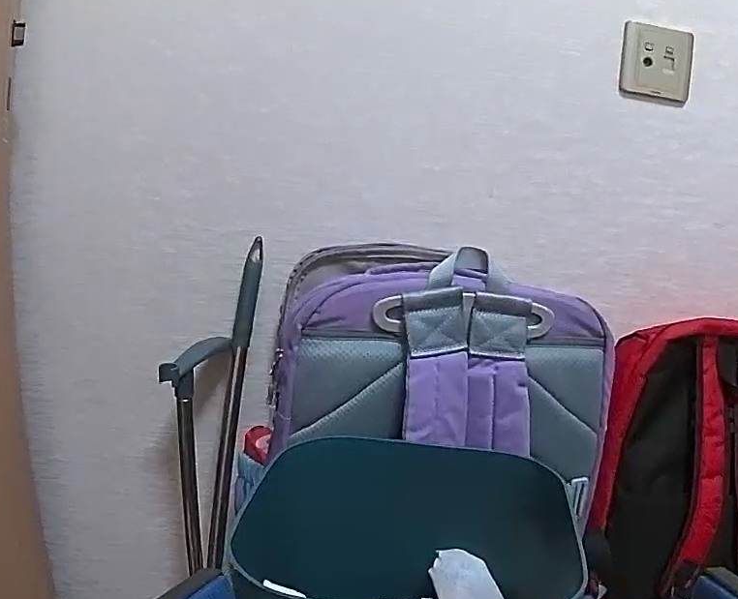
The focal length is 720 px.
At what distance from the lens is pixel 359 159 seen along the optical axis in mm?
777

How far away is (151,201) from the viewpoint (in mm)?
782

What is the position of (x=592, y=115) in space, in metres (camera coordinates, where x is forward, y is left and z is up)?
(0.766, -0.241, 0.210)

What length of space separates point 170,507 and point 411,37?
62.0 centimetres

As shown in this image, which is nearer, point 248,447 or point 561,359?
point 561,359

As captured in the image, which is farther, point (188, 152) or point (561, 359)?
point (188, 152)

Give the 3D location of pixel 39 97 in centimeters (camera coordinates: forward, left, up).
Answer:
(74.8, 37.7, 23.8)

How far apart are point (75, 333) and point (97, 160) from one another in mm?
202

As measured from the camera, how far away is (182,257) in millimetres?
797

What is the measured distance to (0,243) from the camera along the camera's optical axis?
689 millimetres

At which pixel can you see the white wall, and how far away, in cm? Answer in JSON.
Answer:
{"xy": [424, 49], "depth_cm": 75.0}

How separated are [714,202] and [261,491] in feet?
2.014

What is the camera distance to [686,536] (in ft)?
2.405

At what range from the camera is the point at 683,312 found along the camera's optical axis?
0.814 metres

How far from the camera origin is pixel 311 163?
0.777 metres

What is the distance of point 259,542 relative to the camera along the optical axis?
1.604 feet

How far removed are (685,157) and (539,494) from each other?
45.9cm
